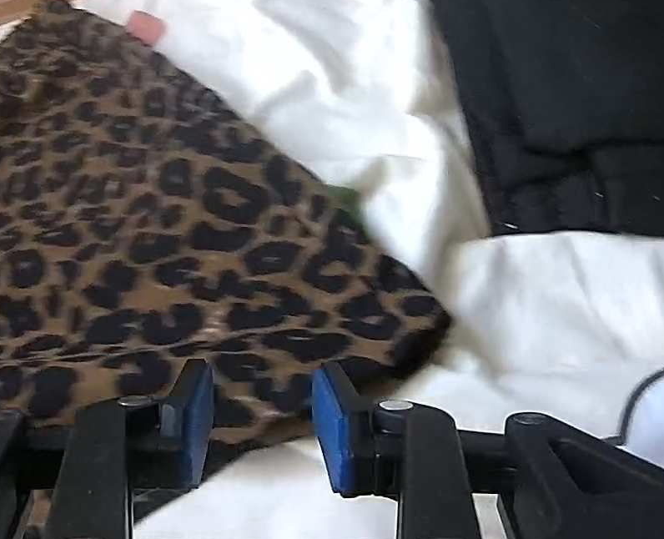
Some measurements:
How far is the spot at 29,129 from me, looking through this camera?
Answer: 36.1 cm.
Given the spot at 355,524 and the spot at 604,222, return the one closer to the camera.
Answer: The spot at 355,524.
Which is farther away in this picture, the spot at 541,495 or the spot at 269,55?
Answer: The spot at 269,55.
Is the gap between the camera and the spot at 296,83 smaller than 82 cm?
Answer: Yes.
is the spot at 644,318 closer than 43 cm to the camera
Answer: Yes.
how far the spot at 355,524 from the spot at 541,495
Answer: 15.8 cm.
